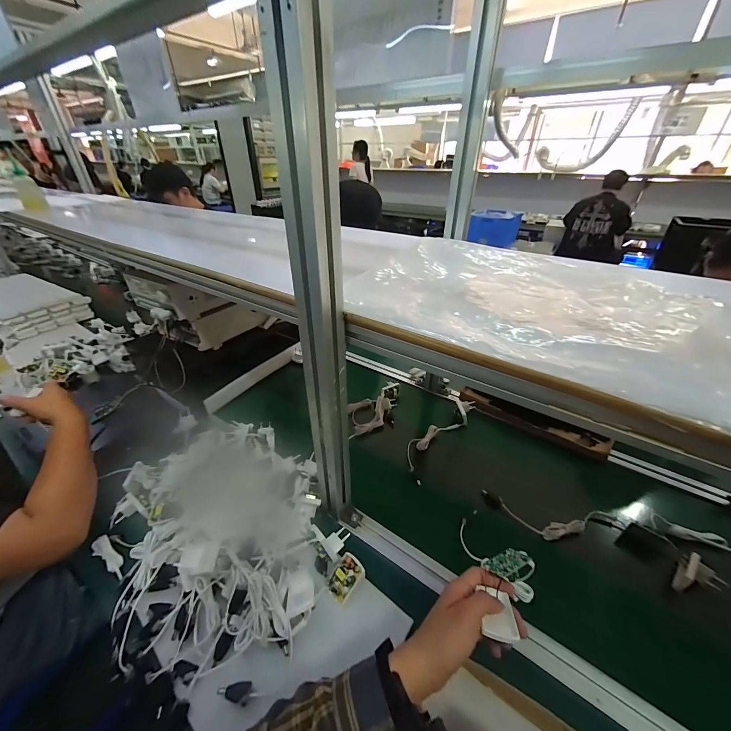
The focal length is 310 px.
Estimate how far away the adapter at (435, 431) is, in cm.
73.3
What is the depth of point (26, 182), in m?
0.985
